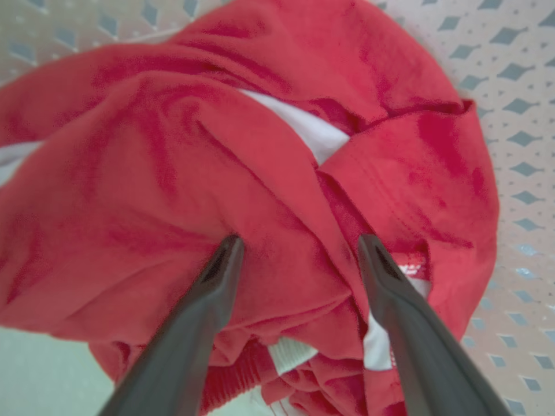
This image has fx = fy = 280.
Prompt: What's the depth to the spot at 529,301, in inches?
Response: Roughly 5 in.

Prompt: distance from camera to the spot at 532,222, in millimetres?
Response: That's 104 mm.

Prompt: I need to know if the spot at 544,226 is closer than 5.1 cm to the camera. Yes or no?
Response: No.

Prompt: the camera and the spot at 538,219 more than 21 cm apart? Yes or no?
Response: No.

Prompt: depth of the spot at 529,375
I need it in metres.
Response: It's 0.12 m away.

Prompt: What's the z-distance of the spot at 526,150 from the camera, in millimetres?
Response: Close to 92 mm.

